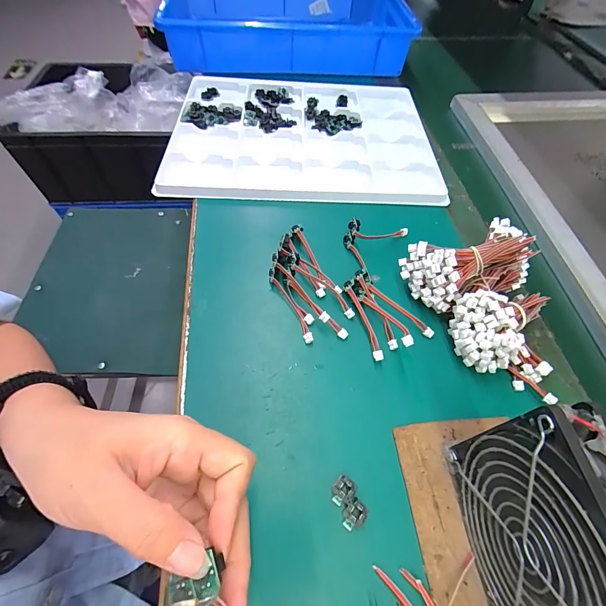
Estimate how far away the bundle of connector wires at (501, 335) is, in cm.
29.3
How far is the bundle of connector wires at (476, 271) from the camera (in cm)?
31.7
